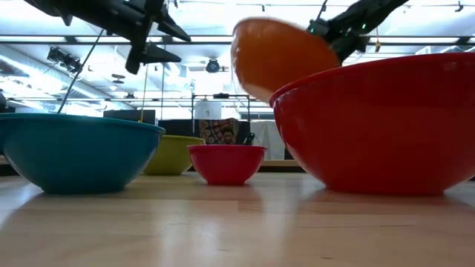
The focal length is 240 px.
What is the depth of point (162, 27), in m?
0.45
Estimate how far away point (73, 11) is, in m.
0.41
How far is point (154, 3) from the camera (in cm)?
40.8
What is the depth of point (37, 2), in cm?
41.2
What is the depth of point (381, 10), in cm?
52.0
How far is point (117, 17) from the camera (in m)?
0.43
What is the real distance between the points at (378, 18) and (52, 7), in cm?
64.8
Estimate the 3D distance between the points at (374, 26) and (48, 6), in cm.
66.0
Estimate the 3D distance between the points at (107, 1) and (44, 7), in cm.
10.7
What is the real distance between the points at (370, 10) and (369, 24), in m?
0.04
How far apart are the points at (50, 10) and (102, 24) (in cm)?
9.1
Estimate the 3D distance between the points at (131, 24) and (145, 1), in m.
0.08
